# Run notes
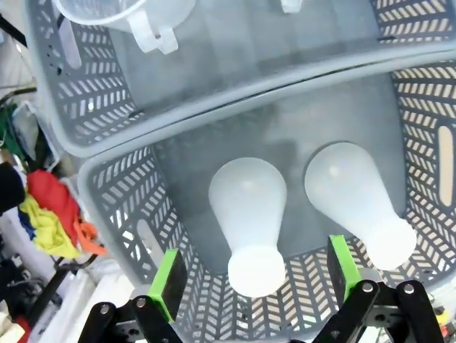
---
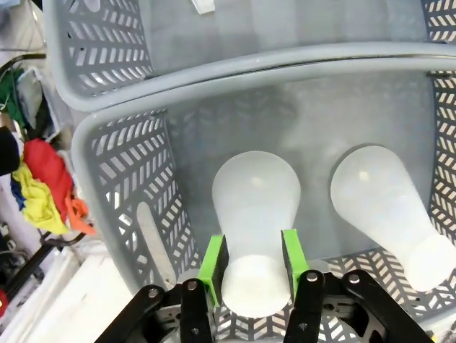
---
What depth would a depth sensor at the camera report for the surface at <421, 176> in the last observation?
237 mm.
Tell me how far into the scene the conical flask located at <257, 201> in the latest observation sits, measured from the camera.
180 mm.
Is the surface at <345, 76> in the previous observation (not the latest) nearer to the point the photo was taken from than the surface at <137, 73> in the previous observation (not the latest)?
Yes.
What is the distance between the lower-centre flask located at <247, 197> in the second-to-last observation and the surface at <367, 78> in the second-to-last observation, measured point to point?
182 mm.
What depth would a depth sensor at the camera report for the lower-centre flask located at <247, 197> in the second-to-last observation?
225 mm.
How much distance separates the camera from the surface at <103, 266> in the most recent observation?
1352 mm.
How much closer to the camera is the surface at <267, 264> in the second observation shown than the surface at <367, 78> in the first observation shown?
118 mm.
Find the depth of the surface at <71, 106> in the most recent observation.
116 mm.
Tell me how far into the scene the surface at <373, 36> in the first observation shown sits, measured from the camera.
225 mm.
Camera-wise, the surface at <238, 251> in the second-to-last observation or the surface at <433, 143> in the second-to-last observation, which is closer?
The surface at <238, 251> in the second-to-last observation.
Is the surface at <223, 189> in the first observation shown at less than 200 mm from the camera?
No.
